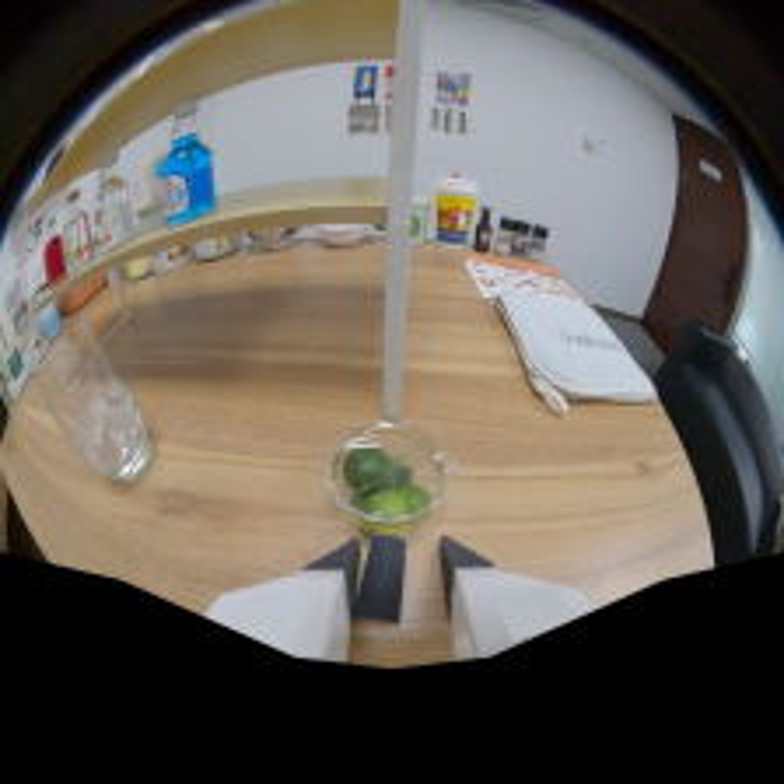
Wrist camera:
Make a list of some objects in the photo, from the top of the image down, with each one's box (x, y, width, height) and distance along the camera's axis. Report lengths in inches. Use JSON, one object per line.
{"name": "wooden shelf", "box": [35, 178, 353, 134], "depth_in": 5.6}
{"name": "small dark bottle", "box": [476, 206, 18, 46], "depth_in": 20.5}
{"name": "spice jar", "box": [494, 217, 20, 39], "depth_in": 20.3}
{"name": "spice jar", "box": [511, 220, 21, 39], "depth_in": 20.7}
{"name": "white bowl", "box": [318, 224, 50, 21], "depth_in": 19.7}
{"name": "spice jar", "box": [528, 224, 22, 38], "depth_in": 20.5}
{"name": "white folded cloth", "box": [497, 294, 161, 119], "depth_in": 11.4}

